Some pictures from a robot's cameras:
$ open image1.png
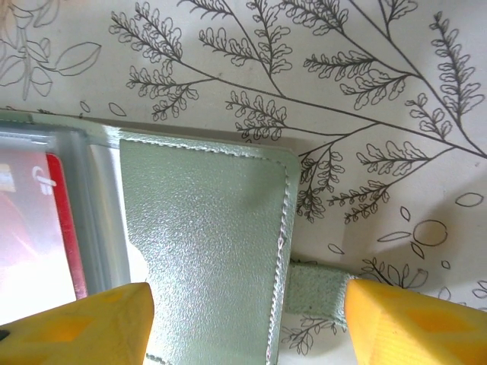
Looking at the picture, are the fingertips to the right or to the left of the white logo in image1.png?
right
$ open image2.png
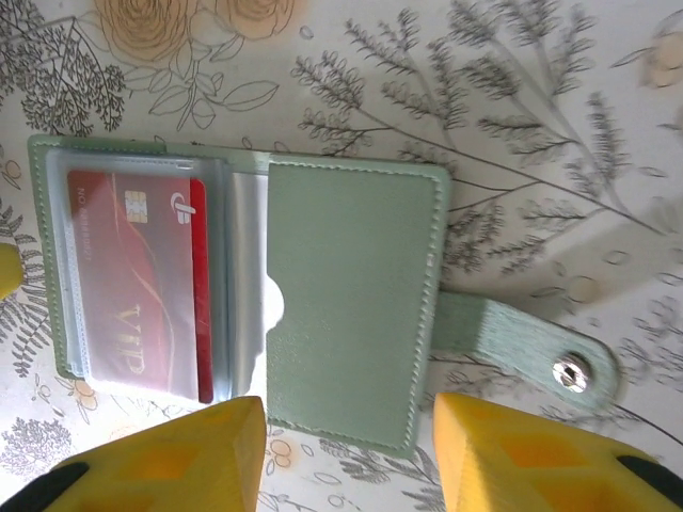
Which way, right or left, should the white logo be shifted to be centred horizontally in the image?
right
